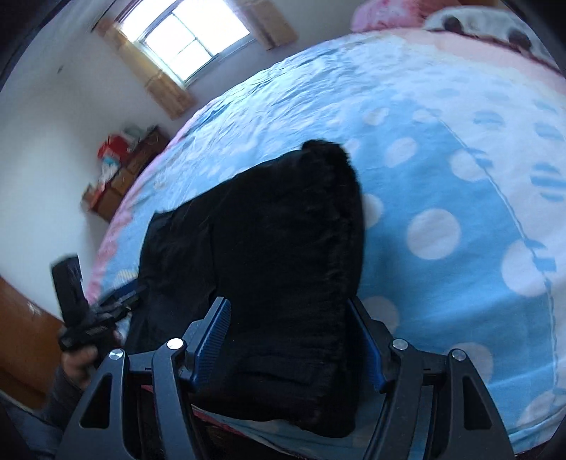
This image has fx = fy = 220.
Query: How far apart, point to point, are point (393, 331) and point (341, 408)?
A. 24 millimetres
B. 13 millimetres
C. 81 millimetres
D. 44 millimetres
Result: D
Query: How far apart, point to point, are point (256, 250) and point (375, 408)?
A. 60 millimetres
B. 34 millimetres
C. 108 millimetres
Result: C
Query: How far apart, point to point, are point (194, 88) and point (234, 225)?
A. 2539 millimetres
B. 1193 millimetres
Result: A
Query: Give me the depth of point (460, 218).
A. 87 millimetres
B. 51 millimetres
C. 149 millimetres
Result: A
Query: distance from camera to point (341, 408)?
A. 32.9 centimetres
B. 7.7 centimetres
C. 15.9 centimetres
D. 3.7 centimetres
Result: B
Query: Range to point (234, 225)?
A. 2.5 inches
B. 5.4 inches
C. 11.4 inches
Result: B
